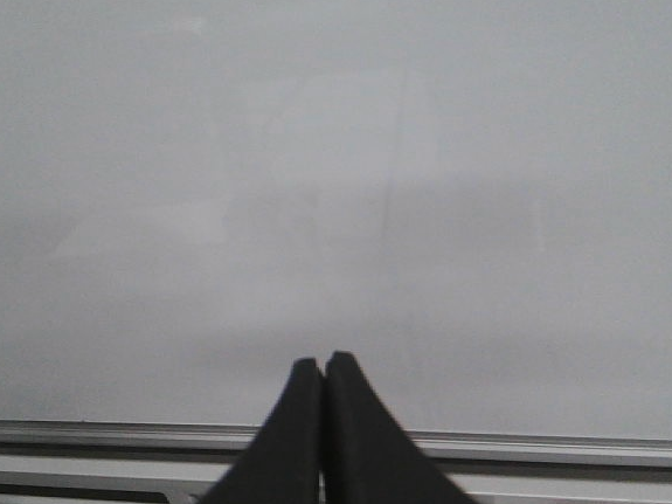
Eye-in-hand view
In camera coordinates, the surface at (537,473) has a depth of 36 cm.
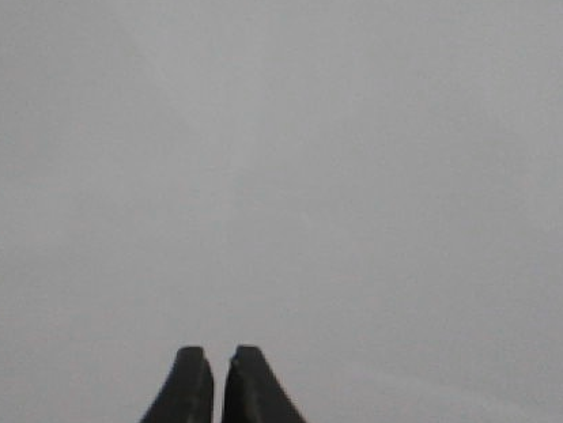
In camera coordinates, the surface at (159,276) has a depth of 28 cm.
